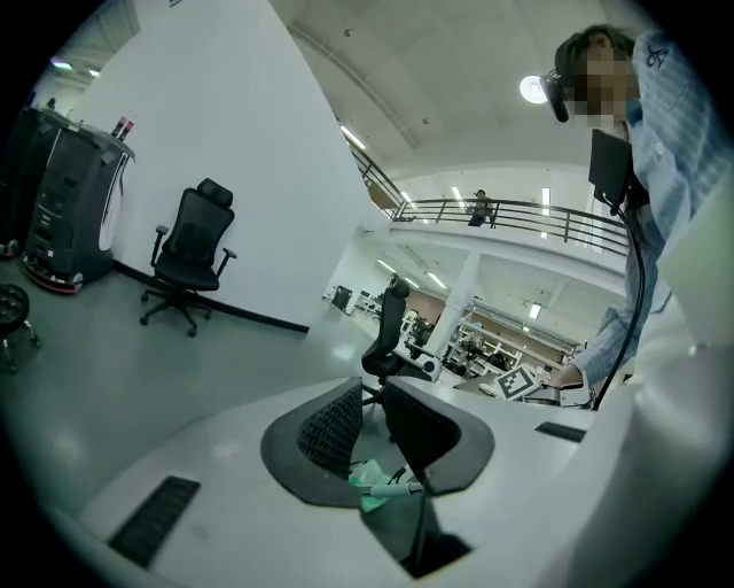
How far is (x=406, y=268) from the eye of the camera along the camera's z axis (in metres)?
5.896

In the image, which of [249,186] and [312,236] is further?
[312,236]

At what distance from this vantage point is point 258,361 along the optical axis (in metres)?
1.250

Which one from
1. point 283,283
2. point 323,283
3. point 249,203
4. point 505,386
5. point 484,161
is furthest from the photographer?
point 484,161

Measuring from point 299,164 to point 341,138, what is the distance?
0.639 m

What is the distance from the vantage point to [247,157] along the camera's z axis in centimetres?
119.2

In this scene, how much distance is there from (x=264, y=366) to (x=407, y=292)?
141.3 centimetres

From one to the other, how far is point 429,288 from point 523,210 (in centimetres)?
374.6

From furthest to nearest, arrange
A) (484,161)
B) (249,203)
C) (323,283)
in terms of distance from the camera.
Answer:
(484,161) > (323,283) > (249,203)

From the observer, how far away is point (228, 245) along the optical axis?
140.7 centimetres

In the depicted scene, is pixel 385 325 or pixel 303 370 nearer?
pixel 385 325

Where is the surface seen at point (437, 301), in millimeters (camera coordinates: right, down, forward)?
(2236, 249, 5558)

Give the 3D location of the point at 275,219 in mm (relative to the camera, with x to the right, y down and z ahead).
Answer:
(-1000, -784, 1618)

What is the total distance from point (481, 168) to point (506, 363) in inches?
208.88

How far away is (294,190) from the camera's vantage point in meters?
1.611

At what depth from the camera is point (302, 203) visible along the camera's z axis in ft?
5.652

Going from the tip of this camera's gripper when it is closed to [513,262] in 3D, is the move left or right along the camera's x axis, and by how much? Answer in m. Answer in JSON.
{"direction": "right", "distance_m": 2.355}

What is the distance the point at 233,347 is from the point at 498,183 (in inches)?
278.84

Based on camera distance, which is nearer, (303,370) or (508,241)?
(303,370)

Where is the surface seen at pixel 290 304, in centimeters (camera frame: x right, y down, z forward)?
(-99.6, 13.6, 204.8)

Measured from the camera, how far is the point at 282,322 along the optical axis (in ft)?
6.727

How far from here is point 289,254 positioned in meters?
1.843

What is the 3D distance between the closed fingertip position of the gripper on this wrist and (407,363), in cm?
108.8

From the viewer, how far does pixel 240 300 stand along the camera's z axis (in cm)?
164.3

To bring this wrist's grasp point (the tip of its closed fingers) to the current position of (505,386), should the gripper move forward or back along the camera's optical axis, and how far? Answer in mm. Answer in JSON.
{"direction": "forward", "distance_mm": 125}

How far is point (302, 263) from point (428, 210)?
12.099ft

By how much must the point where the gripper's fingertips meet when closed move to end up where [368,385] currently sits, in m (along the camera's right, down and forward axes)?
(-0.028, 0.987, 1.729)
